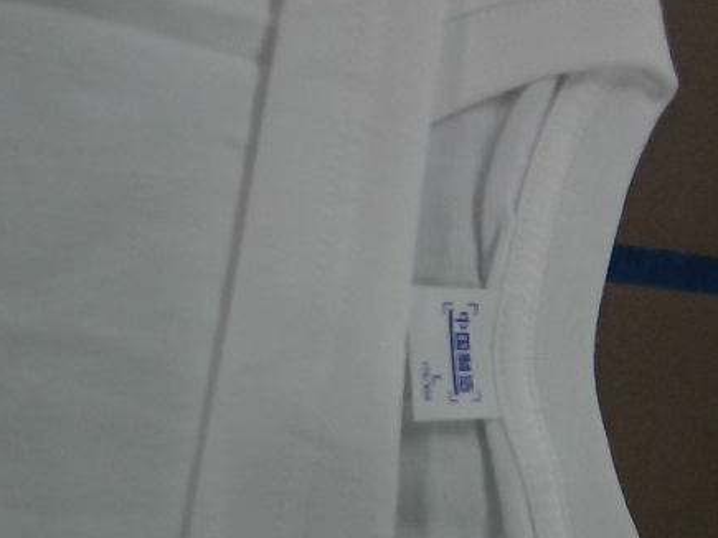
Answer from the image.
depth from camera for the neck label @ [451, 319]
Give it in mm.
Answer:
The depth is 174 millimetres.
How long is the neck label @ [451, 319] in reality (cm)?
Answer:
I'd say 3.0 centimetres.
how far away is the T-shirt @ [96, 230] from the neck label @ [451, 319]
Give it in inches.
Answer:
3.2 inches
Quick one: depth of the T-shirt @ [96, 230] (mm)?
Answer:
I'd say 156 millimetres.
